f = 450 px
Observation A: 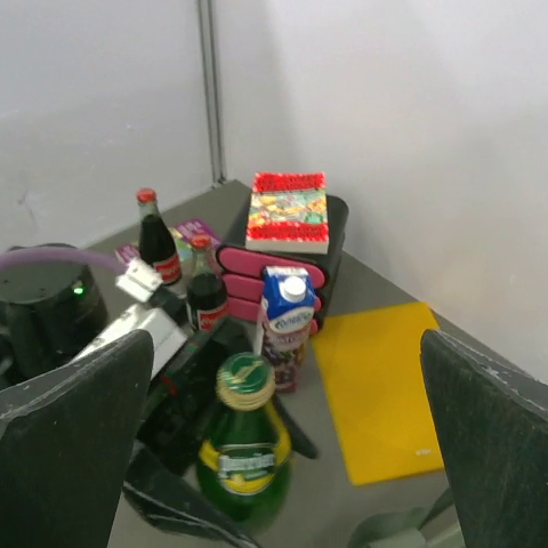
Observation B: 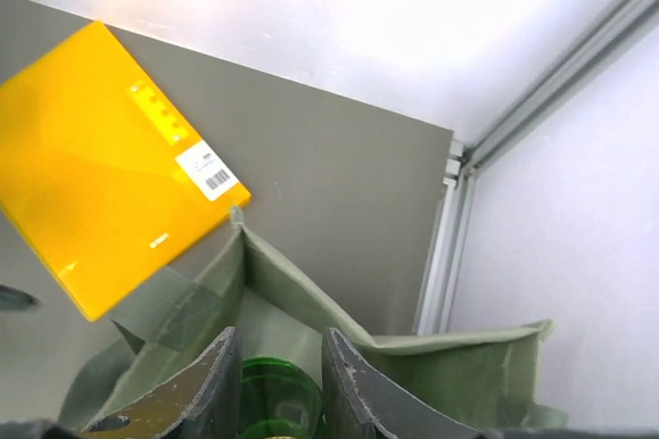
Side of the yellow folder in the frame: left.
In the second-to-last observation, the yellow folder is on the right.
